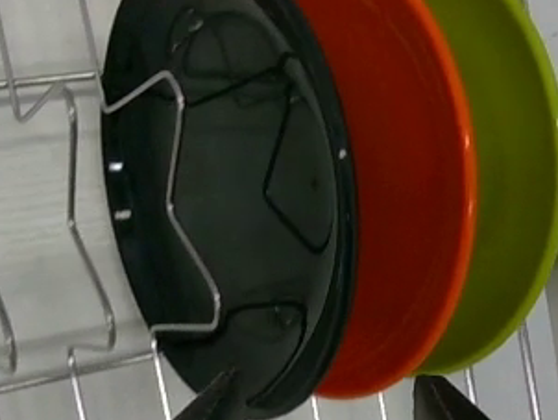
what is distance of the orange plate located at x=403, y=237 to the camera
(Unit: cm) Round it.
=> It's roughly 21 cm from the lens.
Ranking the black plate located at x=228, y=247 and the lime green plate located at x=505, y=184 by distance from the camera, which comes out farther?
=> The black plate sits farther back.
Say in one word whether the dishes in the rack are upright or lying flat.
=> Upright
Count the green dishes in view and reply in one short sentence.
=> There is one green dish.
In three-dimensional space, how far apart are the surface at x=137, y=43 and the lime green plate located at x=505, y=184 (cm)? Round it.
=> They're about 13 cm apart.
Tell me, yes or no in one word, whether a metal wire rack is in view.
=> Yes
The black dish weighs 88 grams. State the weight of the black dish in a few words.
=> 88 grams
